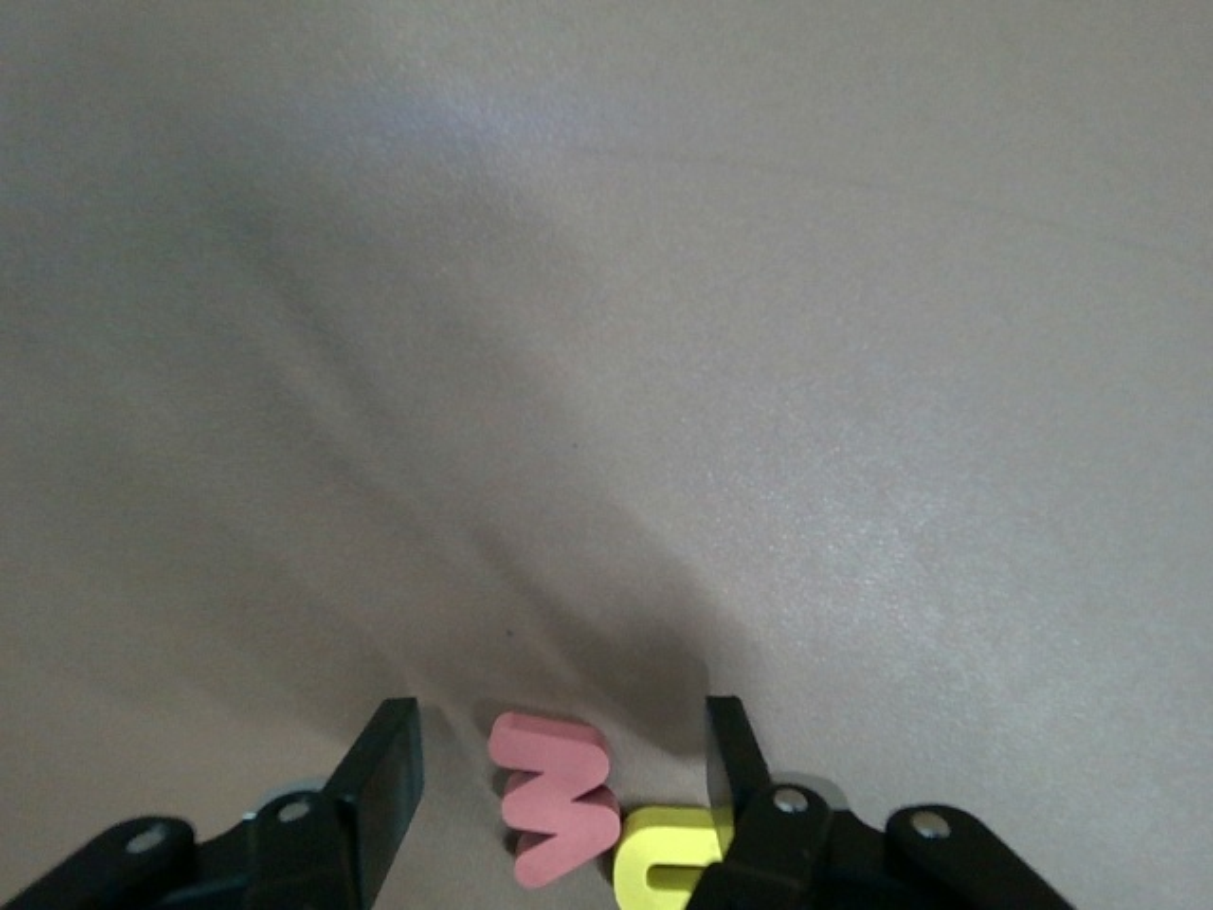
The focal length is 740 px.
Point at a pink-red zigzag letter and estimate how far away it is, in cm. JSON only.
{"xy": [558, 800], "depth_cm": 15.4}
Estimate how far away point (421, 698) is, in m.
0.159
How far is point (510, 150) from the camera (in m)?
0.150
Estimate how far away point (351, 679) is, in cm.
15.9
